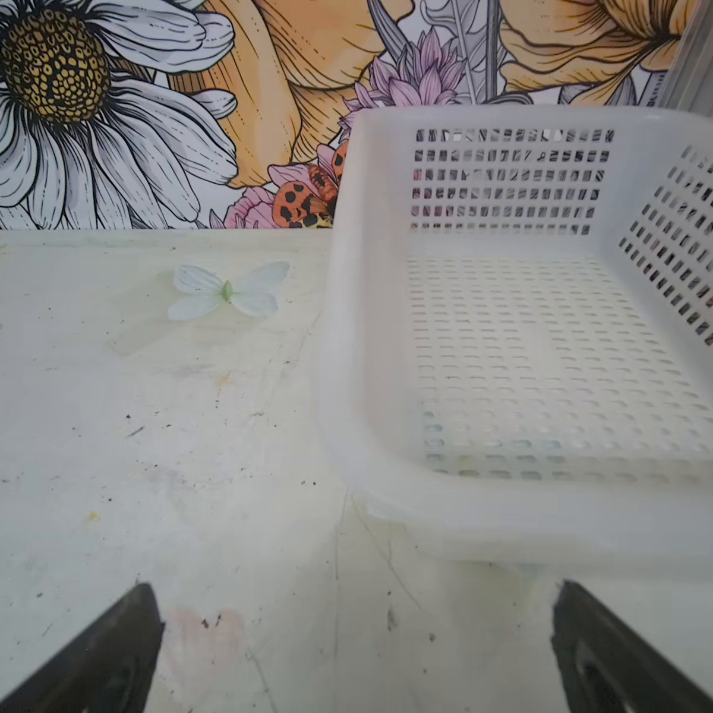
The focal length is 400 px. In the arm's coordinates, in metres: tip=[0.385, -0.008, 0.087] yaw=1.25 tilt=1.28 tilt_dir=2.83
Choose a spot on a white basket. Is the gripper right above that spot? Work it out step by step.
White basket: at (630, 340)
Going straight down, the gripper lands at: (356, 688)
Offset right in the image ≈ 0.191 m
Offset up in the image ≈ 0.181 m
Image right, in the arm's axes = (cos(yaw), sin(yaw)) = (cos(1.25), sin(1.25)) = (0.315, 0.949)
Image up, in the arm's axes = (-sin(yaw), cos(yaw)) = (-0.949, 0.315)
Move = offset right · image right + offset up · image up = 0.191 · (0.315, 0.949) + 0.181 · (-0.949, 0.315) = (-0.112, 0.238) m
Goal = tip + move = (0.385, -0.008) + (-0.112, 0.238) = (0.273, 0.230) m
Length of the move = √((-0.112)² + 0.238²) = 0.263 m
Lined up (within 0.02 m)? 0.263 ≥ 0.02, so no
